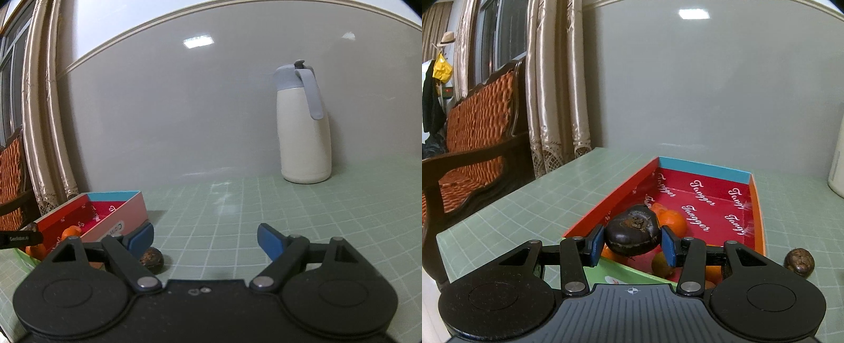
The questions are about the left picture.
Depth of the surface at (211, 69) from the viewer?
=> 18.8 inches
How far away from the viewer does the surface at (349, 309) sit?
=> 1.4 inches
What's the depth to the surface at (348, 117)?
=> 16.5 inches
